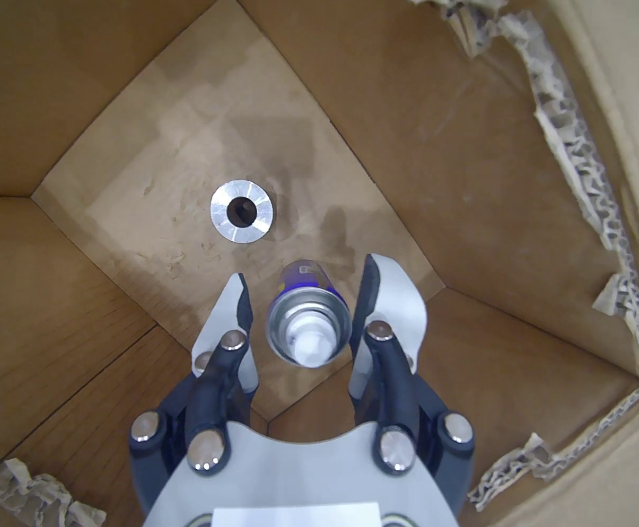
3D dist point (481, 104) to point (62, 251) (centimeters):
27.9
point (164, 362) observed depth (centimeters):
19.9
point (62, 251) or point (481, 104) nearer camera:
point (481, 104)
d(point (138, 459), point (97, 287)) (centimeters):
18.6
distance camera to point (138, 459) (centimeters):
6.3
camera range to point (97, 287) (centimeters):
19.2
point (536, 515) distance from point (251, 292) (centimeters):
21.2
larger camera distance point (536, 515) or point (251, 292):
point (251, 292)
